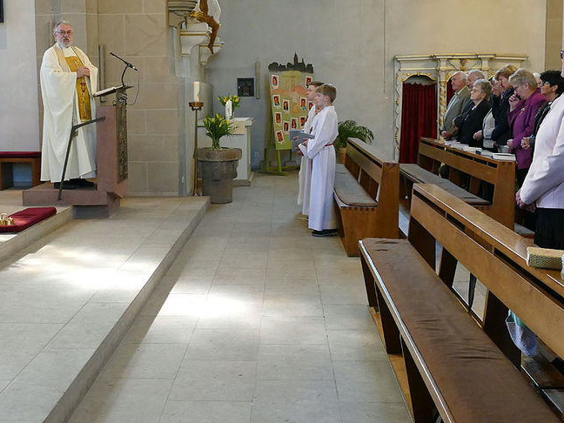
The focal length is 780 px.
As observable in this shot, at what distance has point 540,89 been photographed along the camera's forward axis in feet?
21.5

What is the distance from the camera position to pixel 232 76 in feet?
48.7

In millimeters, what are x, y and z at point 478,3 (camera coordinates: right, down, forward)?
(3692, -3929, 14727)

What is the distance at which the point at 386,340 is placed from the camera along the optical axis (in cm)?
431

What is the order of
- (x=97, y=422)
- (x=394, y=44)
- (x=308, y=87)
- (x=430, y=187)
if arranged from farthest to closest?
(x=394, y=44) > (x=308, y=87) > (x=430, y=187) > (x=97, y=422)

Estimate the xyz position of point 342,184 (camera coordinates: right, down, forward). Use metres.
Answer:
(0.64, -0.29, 8.27)

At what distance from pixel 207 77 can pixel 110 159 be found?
765cm

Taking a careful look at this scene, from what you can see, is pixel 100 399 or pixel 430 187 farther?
pixel 430 187

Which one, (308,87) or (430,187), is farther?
(308,87)

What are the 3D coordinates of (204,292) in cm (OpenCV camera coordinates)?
(-56, 59, 562)

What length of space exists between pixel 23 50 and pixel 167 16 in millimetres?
1783

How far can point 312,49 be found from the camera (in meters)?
14.8

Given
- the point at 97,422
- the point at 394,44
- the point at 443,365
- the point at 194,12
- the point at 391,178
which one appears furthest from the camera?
the point at 394,44

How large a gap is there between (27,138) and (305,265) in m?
4.58

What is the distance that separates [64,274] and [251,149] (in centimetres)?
984

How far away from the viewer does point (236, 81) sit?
14847 mm

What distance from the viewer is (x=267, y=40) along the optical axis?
48.4ft

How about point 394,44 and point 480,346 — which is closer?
point 480,346

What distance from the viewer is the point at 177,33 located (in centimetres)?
1008

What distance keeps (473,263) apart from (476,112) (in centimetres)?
594

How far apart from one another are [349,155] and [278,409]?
6934 millimetres

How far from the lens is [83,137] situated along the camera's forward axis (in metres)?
7.58

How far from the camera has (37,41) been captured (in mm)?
8979
